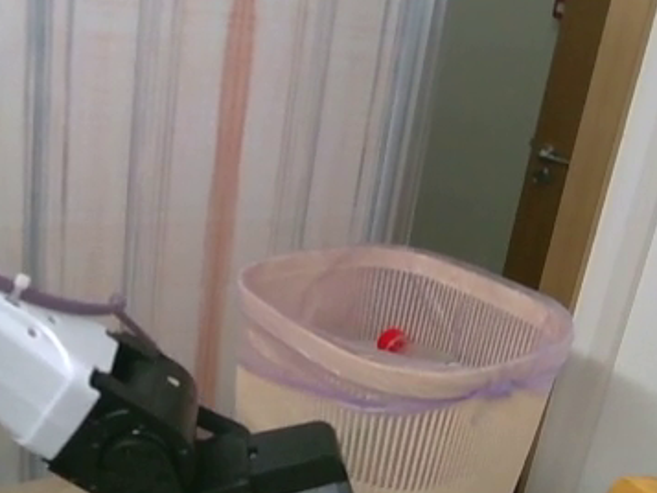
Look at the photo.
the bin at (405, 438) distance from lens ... 52.1 centimetres
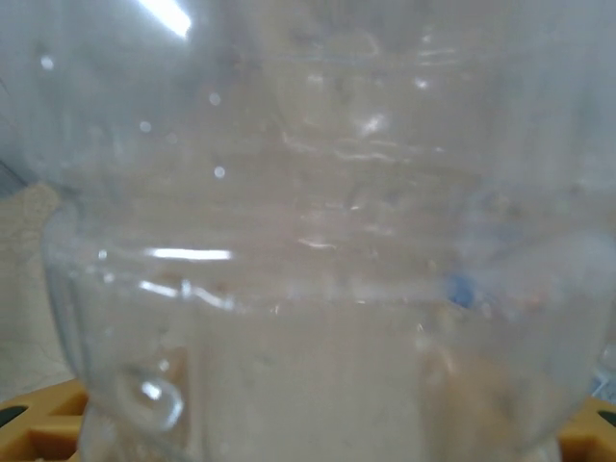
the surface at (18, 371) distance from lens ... 37.7 centimetres
